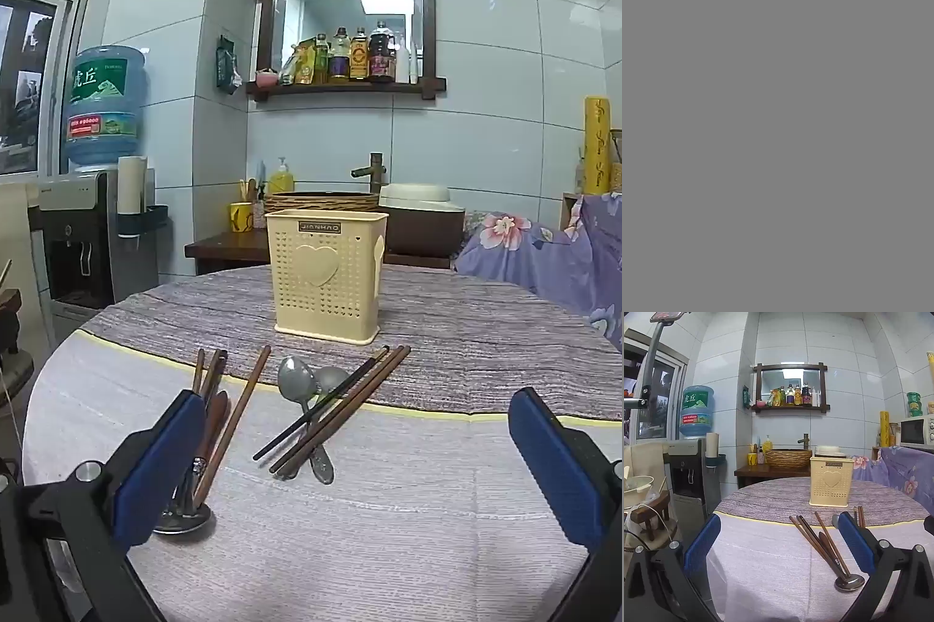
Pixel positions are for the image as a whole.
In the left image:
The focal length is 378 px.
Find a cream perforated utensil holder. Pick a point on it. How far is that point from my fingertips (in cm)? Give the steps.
Where the fingertips would meet: pixel (358, 388), depth ≈ 12.9 cm
Cream perforated utensil holder: pixel (328, 281), depth ≈ 44.9 cm
Ahead = object depth - fingertip depth = 44.9 - 12.9 = 32.0 cm
Right of the fingertips ≈ -3.4 cm
Down from the fingertips ≈ -4.0 cm
Straight-line distance = √(ahead² + right² + down²) = √(32.0² + (-3.4)² + (-4.0)²) = 32.4 cm
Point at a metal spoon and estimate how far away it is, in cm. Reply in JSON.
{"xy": [184, 514], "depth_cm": 18.6}
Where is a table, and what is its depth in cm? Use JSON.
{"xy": [417, 532], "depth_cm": 19.3}
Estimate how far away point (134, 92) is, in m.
0.934
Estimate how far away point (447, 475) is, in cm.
24.3
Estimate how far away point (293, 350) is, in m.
0.440
